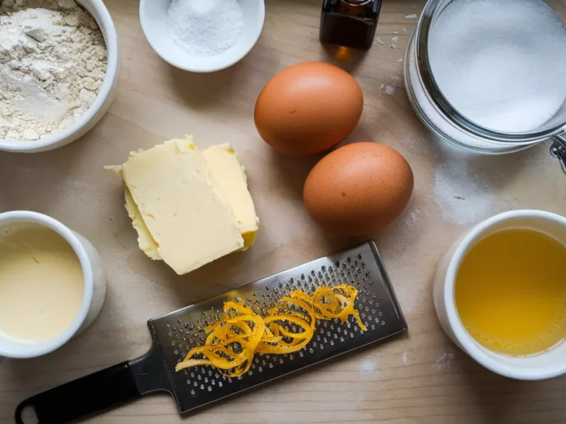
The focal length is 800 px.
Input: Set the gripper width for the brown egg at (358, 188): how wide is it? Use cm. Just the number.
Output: 4.3
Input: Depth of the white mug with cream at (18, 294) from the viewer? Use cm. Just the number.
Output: 39.3
